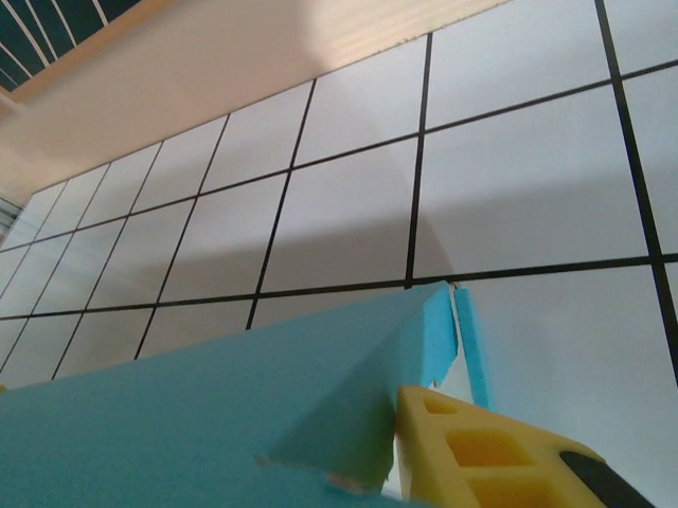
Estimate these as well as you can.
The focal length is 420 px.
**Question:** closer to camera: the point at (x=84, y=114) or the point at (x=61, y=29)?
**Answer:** the point at (x=61, y=29)

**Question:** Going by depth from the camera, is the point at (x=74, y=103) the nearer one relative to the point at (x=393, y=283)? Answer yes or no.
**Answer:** no

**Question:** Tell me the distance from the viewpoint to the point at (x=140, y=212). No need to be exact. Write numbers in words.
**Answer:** forty centimetres

